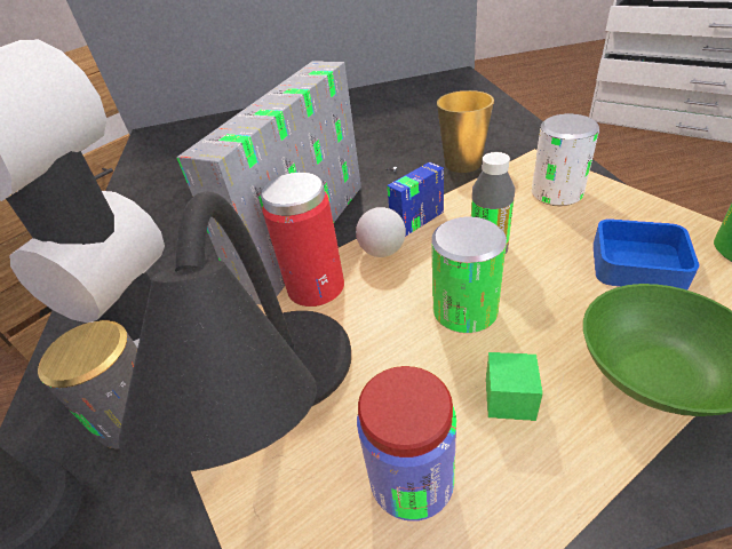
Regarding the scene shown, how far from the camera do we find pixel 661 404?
373 millimetres

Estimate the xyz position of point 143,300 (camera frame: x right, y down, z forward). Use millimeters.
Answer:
(-240, 28, 496)

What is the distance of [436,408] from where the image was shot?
312 millimetres

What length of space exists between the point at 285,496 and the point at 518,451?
207 millimetres

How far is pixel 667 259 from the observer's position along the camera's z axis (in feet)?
1.832

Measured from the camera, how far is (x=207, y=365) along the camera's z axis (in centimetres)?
24.3

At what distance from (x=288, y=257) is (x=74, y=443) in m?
0.284

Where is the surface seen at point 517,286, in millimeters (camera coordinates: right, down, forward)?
(183, 15, 555)

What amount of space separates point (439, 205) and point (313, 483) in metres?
0.422

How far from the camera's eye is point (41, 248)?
40.8cm

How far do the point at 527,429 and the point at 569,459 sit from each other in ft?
0.131

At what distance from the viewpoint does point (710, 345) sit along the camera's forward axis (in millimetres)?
443

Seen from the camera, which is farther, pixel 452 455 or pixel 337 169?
pixel 337 169

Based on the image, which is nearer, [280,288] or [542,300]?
[542,300]

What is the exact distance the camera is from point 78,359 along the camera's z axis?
1.288 ft

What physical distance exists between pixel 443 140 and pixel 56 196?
55.7cm

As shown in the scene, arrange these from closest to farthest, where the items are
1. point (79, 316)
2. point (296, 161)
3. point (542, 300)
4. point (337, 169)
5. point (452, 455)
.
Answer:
1. point (452, 455)
2. point (79, 316)
3. point (542, 300)
4. point (296, 161)
5. point (337, 169)

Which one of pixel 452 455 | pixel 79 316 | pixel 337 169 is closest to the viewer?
pixel 452 455

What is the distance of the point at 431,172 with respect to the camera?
0.633 metres

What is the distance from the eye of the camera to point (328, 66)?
2.061 feet

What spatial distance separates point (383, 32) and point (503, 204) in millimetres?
727

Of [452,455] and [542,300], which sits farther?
[542,300]

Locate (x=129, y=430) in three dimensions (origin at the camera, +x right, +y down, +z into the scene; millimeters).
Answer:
(-130, 86, 252)
